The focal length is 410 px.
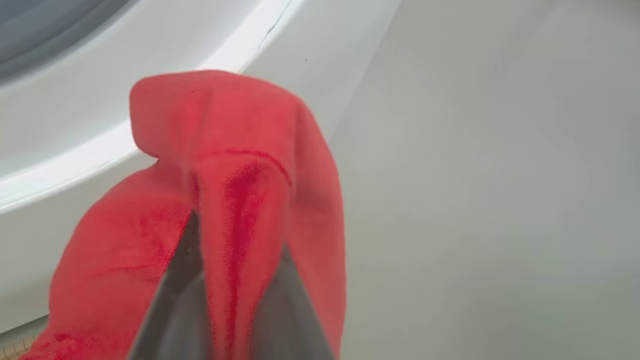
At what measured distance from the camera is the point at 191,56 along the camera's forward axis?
25.2 cm

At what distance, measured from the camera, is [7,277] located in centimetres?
29.0

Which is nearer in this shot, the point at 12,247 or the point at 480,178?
the point at 12,247

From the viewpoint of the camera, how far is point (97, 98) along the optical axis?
0.233m

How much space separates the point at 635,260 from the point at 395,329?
0.428m

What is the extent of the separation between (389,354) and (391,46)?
23.76 inches

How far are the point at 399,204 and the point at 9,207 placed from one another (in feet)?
1.671

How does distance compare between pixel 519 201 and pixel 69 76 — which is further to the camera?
pixel 519 201

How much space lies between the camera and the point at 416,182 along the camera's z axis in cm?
66.8

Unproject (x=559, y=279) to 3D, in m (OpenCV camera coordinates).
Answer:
(0.330, 0.139, 0.635)

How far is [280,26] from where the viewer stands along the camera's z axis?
0.845 ft

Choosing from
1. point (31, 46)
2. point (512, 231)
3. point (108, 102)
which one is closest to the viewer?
point (31, 46)

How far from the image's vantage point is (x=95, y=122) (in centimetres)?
24.5

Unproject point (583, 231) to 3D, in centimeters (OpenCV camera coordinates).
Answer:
(39.9, 7.8, 70.2)

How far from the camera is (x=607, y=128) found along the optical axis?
0.883m

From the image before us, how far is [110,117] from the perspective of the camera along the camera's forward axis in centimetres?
25.0

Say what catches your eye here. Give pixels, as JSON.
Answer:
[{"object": "red garment", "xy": [227, 124]}]

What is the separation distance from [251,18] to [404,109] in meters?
0.546
